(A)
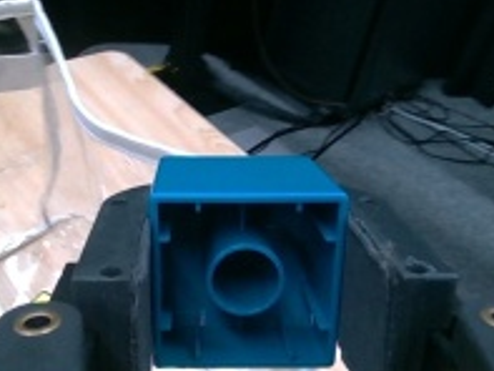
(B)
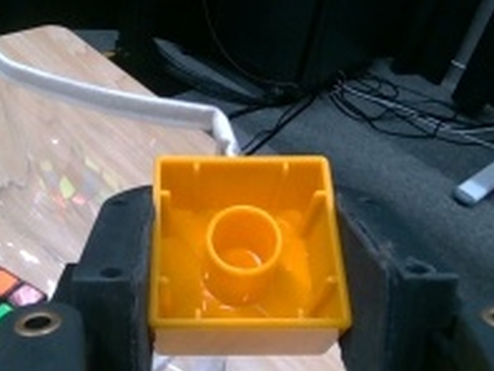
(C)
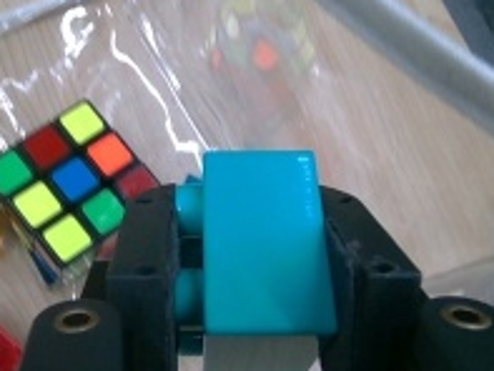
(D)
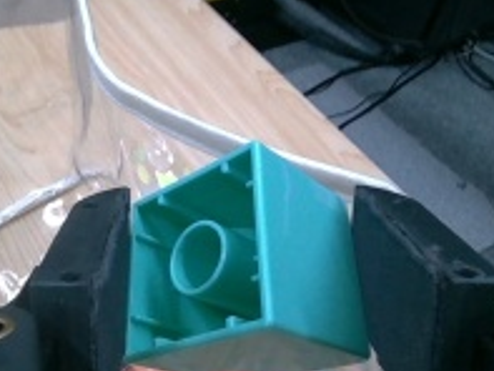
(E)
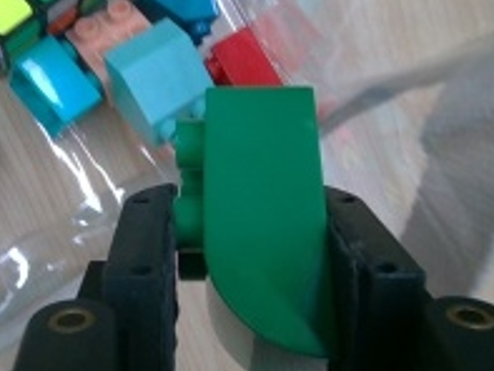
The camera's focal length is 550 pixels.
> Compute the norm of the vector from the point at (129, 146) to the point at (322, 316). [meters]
0.19 meters.
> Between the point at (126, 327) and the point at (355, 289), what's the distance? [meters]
0.03 meters.
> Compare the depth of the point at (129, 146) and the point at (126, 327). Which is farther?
The point at (129, 146).
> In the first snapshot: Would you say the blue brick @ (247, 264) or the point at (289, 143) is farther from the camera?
The point at (289, 143).
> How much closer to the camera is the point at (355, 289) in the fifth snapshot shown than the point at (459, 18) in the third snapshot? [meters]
1.26 meters.
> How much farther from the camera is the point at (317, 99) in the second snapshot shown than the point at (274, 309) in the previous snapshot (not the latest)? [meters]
1.86 meters.
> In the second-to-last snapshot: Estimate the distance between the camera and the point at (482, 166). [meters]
1.49 meters.
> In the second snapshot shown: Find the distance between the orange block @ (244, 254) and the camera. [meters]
0.10 meters.
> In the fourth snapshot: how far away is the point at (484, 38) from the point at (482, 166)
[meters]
0.61 meters.
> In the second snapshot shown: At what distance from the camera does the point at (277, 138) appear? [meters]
1.72 meters.
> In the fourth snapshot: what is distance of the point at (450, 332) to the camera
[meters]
0.07 meters.
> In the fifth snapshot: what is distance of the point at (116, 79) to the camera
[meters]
0.20 meters.
